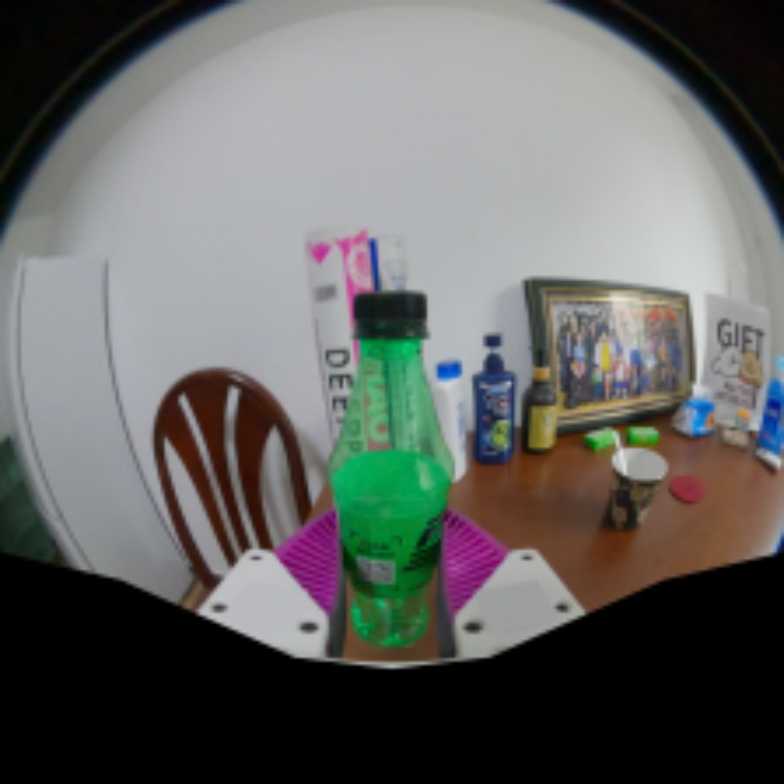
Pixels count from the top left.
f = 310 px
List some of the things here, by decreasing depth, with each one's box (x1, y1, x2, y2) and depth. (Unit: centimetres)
- brown wooden chair: [154, 368, 312, 588]; 66.0 cm
- framed group photo: [522, 276, 696, 434]; 60.1 cm
- brown glass bottle: [522, 357, 556, 455]; 53.7 cm
- small green object: [584, 427, 616, 452]; 52.7 cm
- blue pump bottle: [472, 336, 518, 466]; 51.9 cm
- small green object: [626, 427, 662, 444]; 50.7 cm
- white bottle with blue cap: [434, 360, 466, 483]; 48.5 cm
- patterned paper cup: [606, 448, 668, 528]; 32.2 cm

